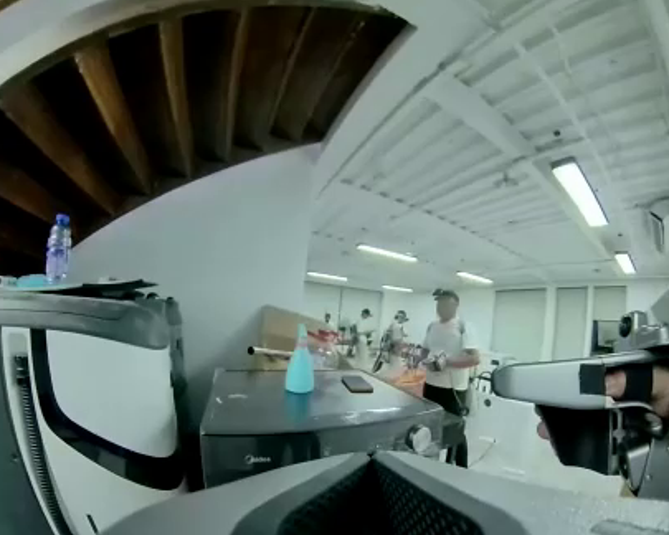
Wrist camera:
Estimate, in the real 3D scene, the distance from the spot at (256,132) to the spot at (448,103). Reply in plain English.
roughly 1.25 m
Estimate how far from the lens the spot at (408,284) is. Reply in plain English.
It's roughly 5.72 m from the lens.
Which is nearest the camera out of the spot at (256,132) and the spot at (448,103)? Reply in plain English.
That would be the spot at (448,103).
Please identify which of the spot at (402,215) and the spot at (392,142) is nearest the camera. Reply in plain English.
The spot at (392,142) is nearer the lens.
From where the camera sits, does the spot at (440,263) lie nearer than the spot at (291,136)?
No.
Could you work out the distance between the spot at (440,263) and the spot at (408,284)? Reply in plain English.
I'd say 0.95 m.
